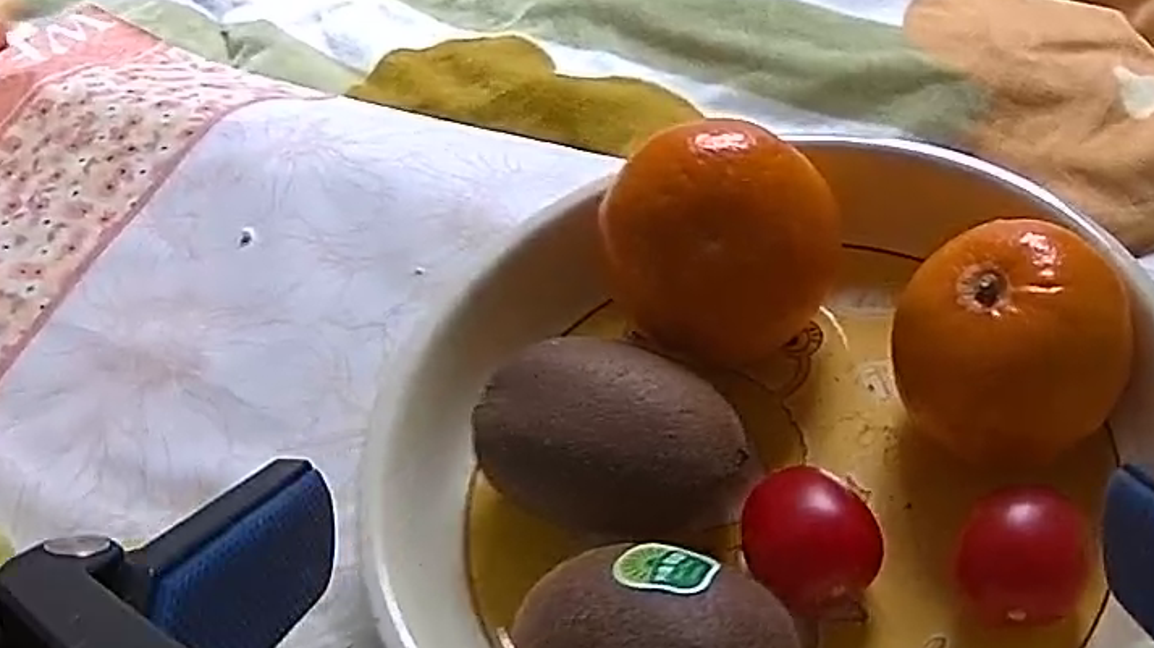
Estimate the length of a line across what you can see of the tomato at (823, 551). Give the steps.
Physical size ≈ 3.3 cm
Edges: (754, 490), (865, 588)
Size in pixels = √((865 − 754)² + (588 − 490)²) = 148 px
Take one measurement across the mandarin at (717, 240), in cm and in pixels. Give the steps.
Physical size ≈ 6.0 cm
Edges: (619, 174), (818, 307)
Size in pixels = √((818 − 619)² + (307 − 174)²) = 239 px
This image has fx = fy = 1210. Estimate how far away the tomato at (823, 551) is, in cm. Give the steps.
Depth = focal length × physical size ÷ size in pixels = 1210 × 3.3 ÷ 148 = 27.0 cm
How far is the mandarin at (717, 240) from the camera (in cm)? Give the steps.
Depth = focal length × physical size ÷ size in pixels = 1210 × 6.0 ÷ 239 = 30.4 cm
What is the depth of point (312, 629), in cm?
28.4
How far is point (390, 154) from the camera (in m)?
0.418
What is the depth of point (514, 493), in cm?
27.5
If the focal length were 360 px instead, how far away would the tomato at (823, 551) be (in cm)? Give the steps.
Depth = focal length × physical size ÷ size in pixels = 360 × 3.3 ÷ 148 = 8.0 cm
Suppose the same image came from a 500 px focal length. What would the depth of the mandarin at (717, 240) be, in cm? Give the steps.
Depth = focal length × physical size ÷ size in pixels = 500 × 6.0 ÷ 239 = 12.6 cm
